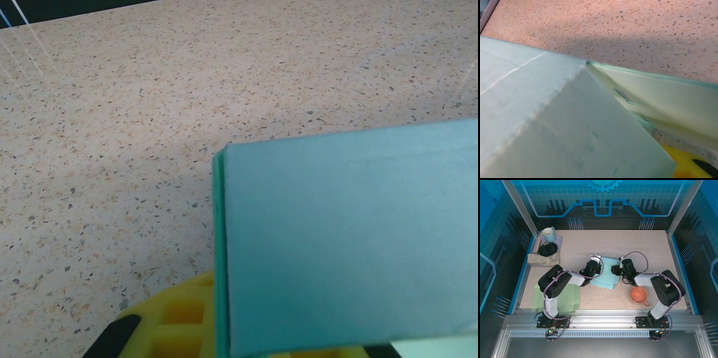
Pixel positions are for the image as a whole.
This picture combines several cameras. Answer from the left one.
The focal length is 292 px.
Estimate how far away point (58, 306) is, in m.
0.140
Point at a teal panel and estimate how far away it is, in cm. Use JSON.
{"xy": [343, 238], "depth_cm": 5.4}
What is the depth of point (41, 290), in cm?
14.5
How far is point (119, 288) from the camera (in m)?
0.144
